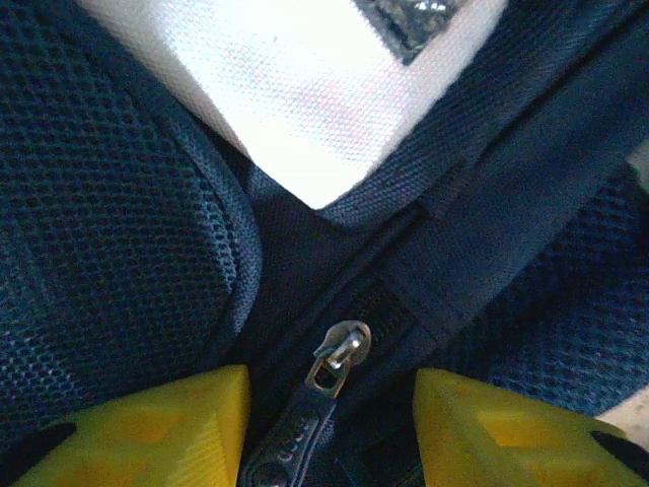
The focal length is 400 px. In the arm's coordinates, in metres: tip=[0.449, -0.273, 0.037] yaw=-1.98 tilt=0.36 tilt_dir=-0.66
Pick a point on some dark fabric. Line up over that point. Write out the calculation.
Dark fabric: pixel (129, 244)
Going straight down, the gripper lands at: (329, 388)
Error right in the image: about -0.041 m
Error up in the image: about 0.036 m
Image right, in the arm's axes = (cos(yaw), sin(yaw)) = (cos(-1.98), sin(-1.98)) = (-0.398, -0.917)
Image up, in the arm's axes = (-sin(yaw), cos(yaw)) = (0.917, -0.398)
Move = error right * image right + error up * image up = -0.041 * (-0.398, -0.917) + 0.036 * (0.917, -0.398) = (0.049, 0.023) m
Target = tip + move = (0.449, -0.273) + (0.049, 0.023) = (0.498, -0.250) m
Distance to move = sqrt(0.049^2 + 0.023^2) = 0.054 m
Lined up before the move (within 0.02 m)? 0.054 >= 0.02, so no
